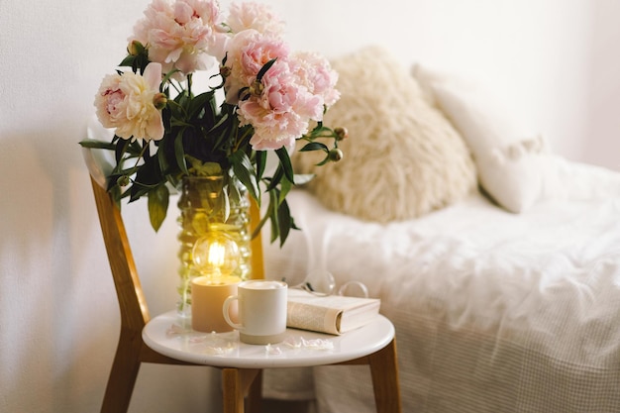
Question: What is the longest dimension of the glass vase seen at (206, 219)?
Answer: 0.24 meters.

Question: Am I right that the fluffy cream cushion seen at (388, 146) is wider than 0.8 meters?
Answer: No.

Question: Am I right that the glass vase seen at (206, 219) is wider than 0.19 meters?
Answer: No.

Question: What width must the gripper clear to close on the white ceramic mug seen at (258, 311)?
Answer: 0.09 meters.

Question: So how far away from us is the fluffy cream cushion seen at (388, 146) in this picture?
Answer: 2.28 meters.

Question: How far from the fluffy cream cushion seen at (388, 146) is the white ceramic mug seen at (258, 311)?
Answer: 0.82 meters.

